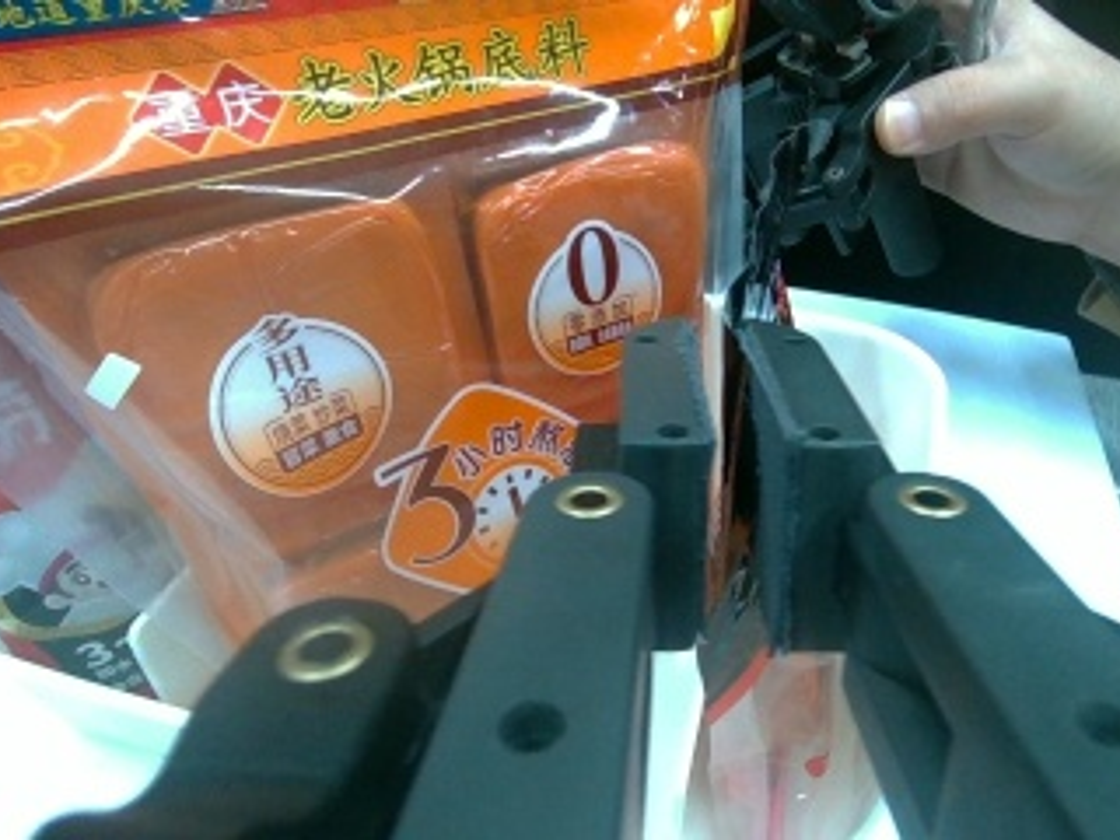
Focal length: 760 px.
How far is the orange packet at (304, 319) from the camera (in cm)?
15.3
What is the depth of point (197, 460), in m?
0.14
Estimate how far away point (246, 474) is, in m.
0.15
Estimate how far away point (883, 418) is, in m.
0.22
